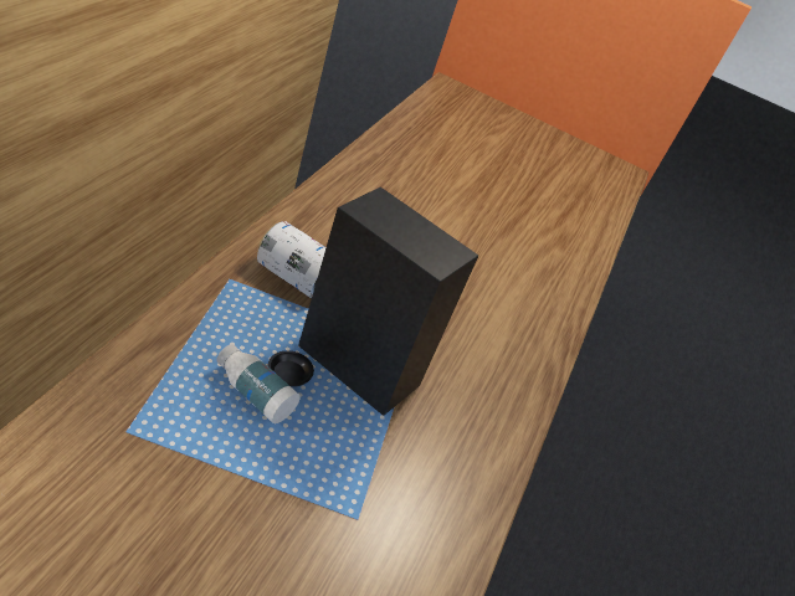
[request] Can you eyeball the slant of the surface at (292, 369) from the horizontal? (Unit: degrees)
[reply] 1 degree
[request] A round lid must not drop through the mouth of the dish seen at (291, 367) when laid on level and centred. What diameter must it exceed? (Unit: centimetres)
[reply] 5.4 cm
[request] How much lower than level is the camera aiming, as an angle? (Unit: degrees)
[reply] 39 degrees
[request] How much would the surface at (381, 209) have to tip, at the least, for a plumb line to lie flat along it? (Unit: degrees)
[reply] 90 degrees
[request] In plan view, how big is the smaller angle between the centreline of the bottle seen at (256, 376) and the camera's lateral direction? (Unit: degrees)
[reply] 40 degrees
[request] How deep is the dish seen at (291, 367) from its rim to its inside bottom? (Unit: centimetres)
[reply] 1.0 cm
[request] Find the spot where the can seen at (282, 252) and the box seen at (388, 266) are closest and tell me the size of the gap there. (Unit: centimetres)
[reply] 4.2 cm
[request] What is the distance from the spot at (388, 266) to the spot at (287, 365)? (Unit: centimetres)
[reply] 22.5 cm
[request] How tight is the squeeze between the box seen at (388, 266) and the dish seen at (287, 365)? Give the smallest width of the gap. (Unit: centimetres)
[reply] 1.6 cm
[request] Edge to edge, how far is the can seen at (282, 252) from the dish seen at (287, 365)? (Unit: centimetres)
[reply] 10.7 cm
